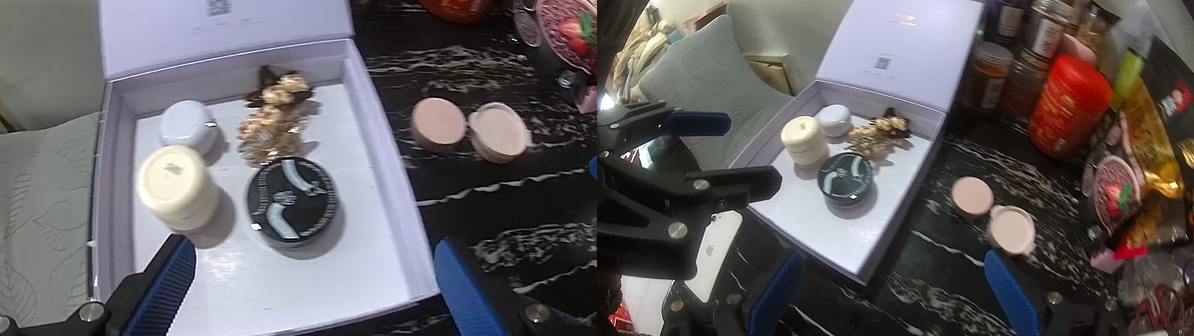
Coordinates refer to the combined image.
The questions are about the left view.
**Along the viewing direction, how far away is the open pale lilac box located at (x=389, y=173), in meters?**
Around 0.266 meters.

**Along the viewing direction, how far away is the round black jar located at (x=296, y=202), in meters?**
Around 0.256 meters.

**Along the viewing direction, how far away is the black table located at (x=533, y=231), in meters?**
Around 0.282 meters.

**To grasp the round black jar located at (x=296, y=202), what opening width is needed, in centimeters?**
Around 6.8 centimeters.

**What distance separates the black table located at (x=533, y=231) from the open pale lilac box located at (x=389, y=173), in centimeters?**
Around 15.8 centimeters.

